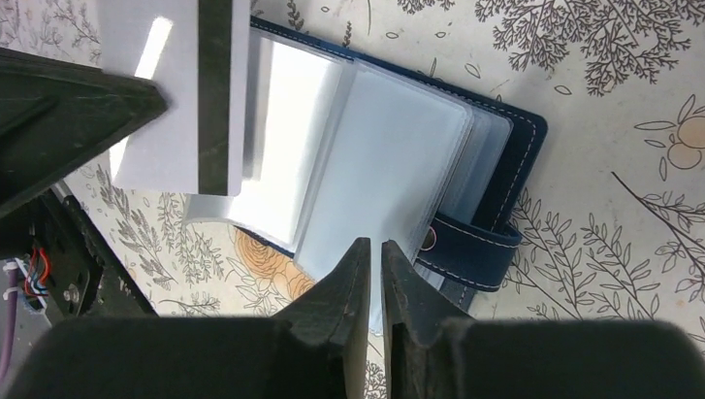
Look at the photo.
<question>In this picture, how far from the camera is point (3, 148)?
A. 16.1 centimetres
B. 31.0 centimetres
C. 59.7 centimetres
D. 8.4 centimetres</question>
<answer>A</answer>
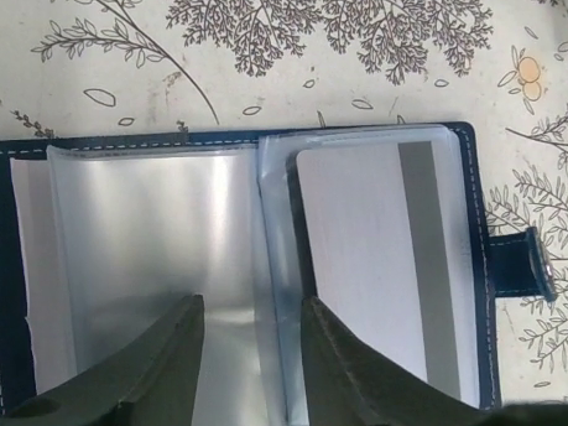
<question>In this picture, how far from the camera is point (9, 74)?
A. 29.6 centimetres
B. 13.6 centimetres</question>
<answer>B</answer>
